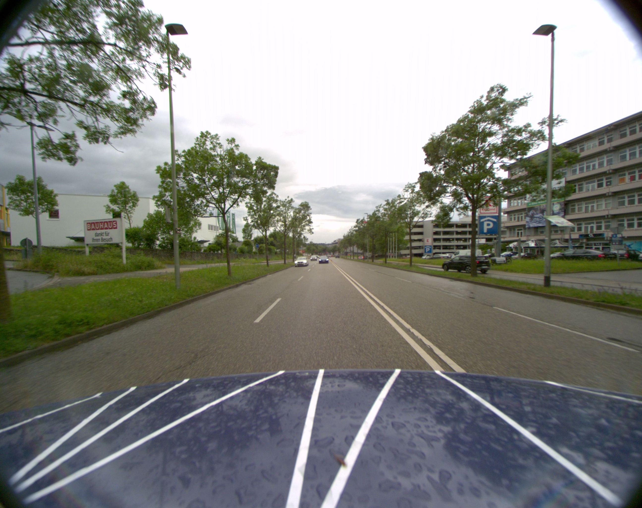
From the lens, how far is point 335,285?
12.2 m

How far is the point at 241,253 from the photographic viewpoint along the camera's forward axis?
132ft

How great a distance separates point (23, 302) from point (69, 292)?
1.43 m

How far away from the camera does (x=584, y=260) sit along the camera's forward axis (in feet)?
64.3

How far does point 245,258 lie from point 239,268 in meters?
23.3

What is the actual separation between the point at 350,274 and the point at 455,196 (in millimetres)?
8907

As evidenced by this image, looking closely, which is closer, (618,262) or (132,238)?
(618,262)

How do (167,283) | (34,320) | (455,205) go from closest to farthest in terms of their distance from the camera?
(34,320), (167,283), (455,205)

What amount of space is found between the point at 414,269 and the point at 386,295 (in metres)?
13.9

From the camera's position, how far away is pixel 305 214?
103ft

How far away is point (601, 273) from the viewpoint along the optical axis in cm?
1602

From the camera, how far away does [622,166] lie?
41472 millimetres

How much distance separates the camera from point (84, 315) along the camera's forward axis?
211 inches

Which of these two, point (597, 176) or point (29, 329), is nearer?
point (29, 329)

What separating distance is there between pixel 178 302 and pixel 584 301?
13.7 meters

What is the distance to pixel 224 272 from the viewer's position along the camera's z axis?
15.5m

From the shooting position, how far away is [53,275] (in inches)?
410

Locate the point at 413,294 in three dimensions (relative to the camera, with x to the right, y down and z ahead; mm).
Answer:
(3833, 1574, 9469)

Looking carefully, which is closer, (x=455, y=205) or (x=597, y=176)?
(x=455, y=205)

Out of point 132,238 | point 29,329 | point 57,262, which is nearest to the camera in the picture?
point 29,329

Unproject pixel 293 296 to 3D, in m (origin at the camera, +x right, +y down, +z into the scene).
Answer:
(-1.18, 1.64, 9.39)

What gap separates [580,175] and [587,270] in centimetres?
5019

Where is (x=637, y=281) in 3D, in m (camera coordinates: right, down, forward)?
(18.03, 1.42, 12.87)
